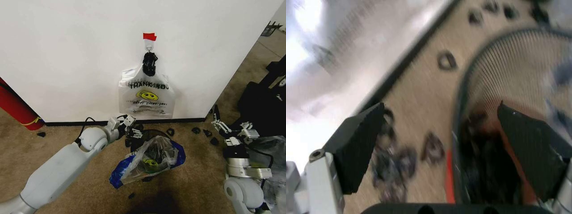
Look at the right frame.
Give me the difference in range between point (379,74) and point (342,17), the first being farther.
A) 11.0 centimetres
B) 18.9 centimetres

B) 18.9 centimetres

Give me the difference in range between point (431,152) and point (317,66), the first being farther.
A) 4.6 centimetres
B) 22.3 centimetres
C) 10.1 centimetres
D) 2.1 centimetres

B) 22.3 centimetres

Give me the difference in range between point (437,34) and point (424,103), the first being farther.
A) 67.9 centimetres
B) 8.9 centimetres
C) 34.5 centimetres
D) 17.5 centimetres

B) 8.9 centimetres

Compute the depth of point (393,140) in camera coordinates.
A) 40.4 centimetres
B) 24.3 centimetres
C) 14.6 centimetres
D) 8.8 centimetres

A) 40.4 centimetres

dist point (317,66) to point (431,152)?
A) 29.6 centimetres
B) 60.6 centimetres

A) 29.6 centimetres

